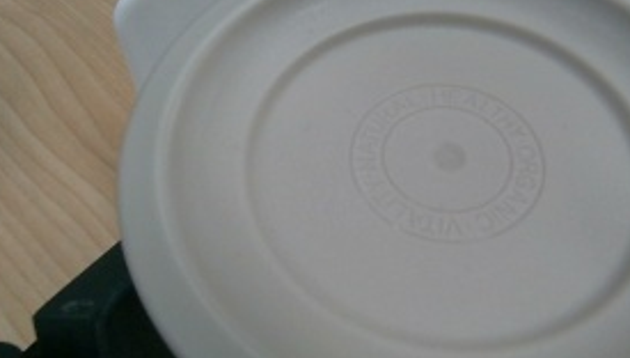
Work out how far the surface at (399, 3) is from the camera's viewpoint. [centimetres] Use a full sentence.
The distance between the lens and the surface at (399, 3) is 8.6 centimetres.
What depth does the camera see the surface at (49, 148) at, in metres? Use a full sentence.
In camera coordinates, the surface at (49, 148) has a depth of 0.244 metres.
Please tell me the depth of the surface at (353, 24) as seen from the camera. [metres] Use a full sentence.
The surface at (353, 24) appears at a camera distance of 0.086 metres.
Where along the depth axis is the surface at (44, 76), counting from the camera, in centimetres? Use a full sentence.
The surface at (44, 76) has a depth from the camera of 27.3 centimetres.
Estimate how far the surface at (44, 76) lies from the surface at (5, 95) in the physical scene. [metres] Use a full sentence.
Taking depth into account, the surface at (5, 95) and the surface at (44, 76) are 0.019 metres apart.
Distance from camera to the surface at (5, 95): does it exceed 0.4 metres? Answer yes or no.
no
